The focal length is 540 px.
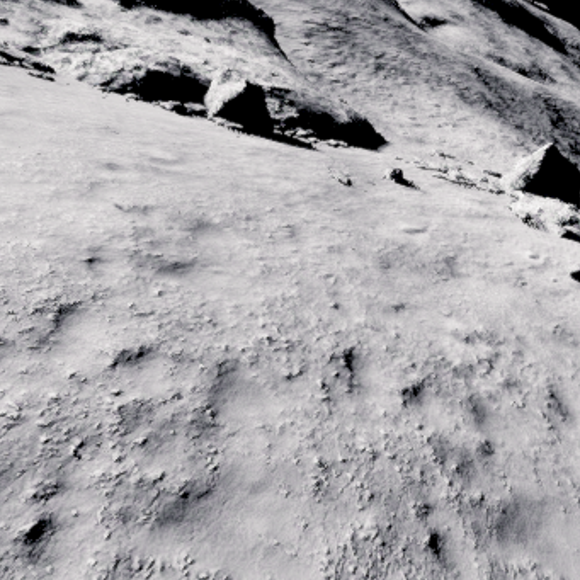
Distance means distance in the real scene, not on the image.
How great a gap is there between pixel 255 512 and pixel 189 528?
717 mm

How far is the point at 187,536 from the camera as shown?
552 centimetres

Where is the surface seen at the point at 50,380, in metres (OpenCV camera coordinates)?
(-2.60, 0.92, 6.21)

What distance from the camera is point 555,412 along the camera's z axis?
955 centimetres

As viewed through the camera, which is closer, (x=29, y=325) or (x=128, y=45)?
(x=29, y=325)

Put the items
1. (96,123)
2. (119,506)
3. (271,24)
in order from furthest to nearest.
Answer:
(271,24), (96,123), (119,506)

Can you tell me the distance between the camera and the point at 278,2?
2425 inches

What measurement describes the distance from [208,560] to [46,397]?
234 centimetres

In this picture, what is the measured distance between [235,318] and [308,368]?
51.6 inches

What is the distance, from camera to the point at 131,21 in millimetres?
31371

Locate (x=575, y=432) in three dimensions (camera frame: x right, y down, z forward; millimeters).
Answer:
(4735, 2275, 9306)

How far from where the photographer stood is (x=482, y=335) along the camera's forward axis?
1082cm

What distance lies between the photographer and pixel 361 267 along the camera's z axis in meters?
11.4

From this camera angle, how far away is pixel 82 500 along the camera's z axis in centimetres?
537

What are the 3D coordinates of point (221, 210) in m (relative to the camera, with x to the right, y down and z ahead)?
(-1.44, -1.78, 11.54)

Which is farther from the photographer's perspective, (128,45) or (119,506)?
(128,45)

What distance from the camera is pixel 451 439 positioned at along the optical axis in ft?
26.3

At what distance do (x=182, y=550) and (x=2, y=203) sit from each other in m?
6.16

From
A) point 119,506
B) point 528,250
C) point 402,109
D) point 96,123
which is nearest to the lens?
point 119,506

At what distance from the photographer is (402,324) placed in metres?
10.0

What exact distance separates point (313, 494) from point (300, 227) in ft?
22.2

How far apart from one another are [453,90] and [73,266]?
65.5 metres

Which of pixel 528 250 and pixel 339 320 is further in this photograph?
pixel 528 250
